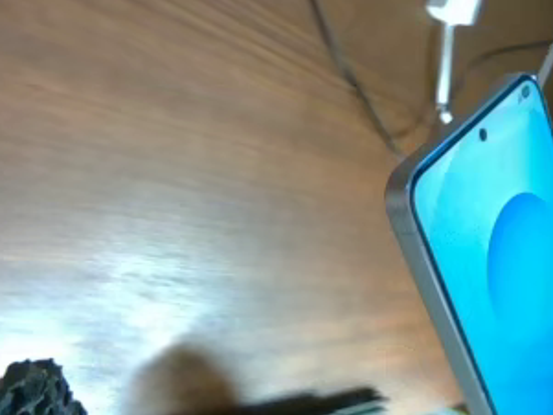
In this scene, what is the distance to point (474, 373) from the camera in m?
0.153

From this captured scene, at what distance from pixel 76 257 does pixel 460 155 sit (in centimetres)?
32.1

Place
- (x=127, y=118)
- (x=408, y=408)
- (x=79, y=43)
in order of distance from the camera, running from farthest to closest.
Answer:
(x=408, y=408), (x=127, y=118), (x=79, y=43)

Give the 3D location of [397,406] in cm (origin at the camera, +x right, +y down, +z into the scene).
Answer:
(16.0, 26.0, 77.5)

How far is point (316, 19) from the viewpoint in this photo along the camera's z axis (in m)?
0.487

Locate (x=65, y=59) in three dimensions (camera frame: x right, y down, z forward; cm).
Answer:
(-12.3, -8.8, 36.7)

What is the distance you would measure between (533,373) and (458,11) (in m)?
0.495

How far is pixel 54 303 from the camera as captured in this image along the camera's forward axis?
411 mm

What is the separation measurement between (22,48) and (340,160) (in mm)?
294

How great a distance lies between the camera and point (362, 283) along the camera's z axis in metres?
0.641

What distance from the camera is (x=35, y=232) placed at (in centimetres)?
38.9

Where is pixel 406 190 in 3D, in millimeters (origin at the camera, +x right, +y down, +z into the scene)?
(31, -4, 139)

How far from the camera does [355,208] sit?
592 mm

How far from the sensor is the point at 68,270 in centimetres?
41.1

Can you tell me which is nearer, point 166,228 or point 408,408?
point 166,228

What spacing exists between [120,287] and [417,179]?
33.9 centimetres

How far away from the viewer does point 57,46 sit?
1.191ft

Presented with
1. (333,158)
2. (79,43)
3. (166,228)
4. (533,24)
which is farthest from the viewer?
(533,24)

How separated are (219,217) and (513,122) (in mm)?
342

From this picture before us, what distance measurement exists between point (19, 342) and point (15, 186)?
0.103m

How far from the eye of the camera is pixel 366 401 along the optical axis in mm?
706

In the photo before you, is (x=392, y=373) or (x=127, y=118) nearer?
(x=127, y=118)

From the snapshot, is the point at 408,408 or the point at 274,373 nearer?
the point at 274,373
